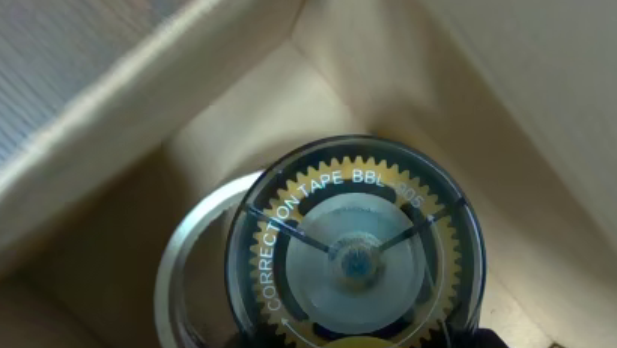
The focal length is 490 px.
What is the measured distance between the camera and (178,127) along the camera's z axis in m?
0.181

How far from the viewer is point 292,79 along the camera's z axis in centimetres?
19.4

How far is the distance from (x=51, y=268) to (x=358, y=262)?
143mm

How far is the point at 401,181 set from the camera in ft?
0.285

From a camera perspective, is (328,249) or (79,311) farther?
(79,311)

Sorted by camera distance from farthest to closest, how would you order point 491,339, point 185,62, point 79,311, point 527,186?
point 79,311 → point 527,186 → point 185,62 → point 491,339

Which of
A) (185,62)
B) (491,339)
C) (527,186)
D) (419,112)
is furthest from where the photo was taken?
(419,112)

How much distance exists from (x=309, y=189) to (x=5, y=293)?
13.0 centimetres

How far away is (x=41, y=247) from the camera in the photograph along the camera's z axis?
0.566 feet

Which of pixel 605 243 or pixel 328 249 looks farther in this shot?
pixel 605 243

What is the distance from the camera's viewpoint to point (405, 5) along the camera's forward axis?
10.9 cm

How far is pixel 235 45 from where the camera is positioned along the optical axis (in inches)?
5.04

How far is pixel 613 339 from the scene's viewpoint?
0.503ft

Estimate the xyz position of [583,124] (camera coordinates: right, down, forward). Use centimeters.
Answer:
(6.5, -1.2, 11.0)

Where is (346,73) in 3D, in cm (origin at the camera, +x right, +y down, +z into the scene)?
(1.4, -3.6, 17.4)

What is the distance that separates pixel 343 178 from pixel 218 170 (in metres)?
0.111

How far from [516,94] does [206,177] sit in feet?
0.399

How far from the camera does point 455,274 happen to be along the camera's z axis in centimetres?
8.2

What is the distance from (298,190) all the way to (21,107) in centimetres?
13.8

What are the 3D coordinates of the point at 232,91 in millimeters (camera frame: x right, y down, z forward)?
(-28, -31, 191)

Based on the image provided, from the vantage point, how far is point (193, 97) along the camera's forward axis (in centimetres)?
14.7

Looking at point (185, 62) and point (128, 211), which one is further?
point (128, 211)
